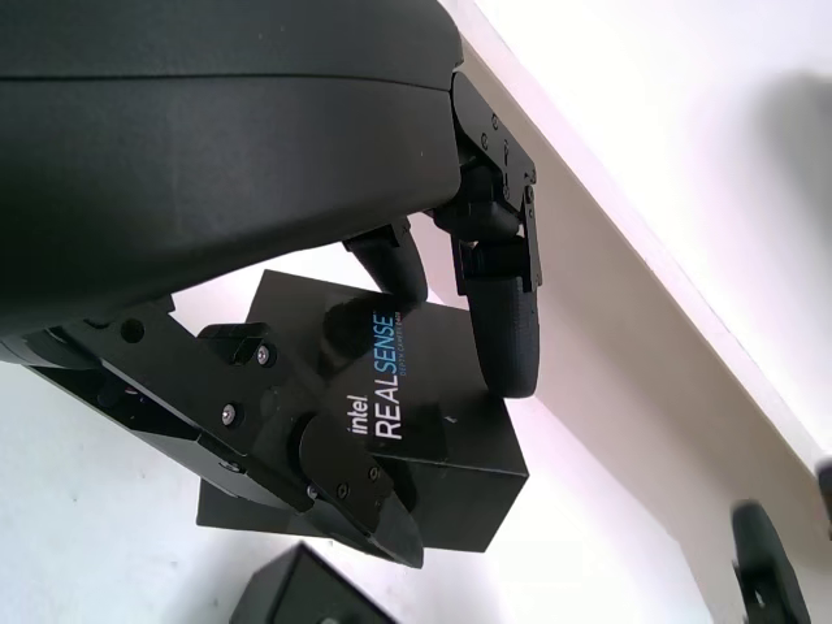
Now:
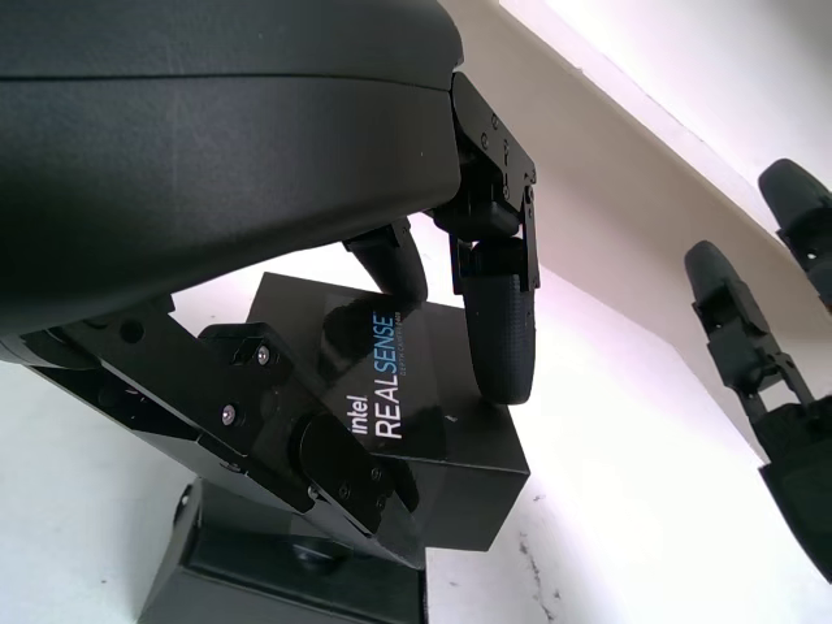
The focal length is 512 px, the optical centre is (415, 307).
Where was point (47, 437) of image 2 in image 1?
[88, 563]
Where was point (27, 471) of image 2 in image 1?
[64, 597]
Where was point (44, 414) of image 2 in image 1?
[92, 537]
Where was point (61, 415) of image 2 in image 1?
[105, 541]
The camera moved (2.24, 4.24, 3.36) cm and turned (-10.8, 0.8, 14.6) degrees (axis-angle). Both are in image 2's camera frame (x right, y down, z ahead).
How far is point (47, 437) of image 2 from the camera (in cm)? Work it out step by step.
In image 1: (88, 563)
Lens distortion: small
Without the rotation = (88, 563) rotated by (10.8, -0.8, -14.6) degrees = (164, 521)
Shift in x = 164 − 47 = 117 px
Pixels from centre = 164 − 415 = -251 px
Depth = (focal length × move right − pixels from centre × move ahead) ÷ shift = (512 × 2.24 − (-251) × 3.36) ÷ 117 = (1146.88 − (-843.36)) ÷ 117 = 1990.24 ÷ 117 = 17.0 cm
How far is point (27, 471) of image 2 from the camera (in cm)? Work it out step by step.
In image 1: (64, 597)
Lens distortion: small
Without the rotation = (64, 597) rotated by (10.8, -0.8, -14.6) degrees = (153, 554)
Shift in x = 153 − 27 = 126 px
Pixels from centre = 153 − 415 = -262 px
Depth = (focal length × move right − pixels from centre × move ahead) ÷ shift = (512 × 2.24 − (-262) × 3.36) ÷ 126 = (1146.88 − (-880.32)) ÷ 126 = 2027.2 ÷ 126 = 16.1 cm
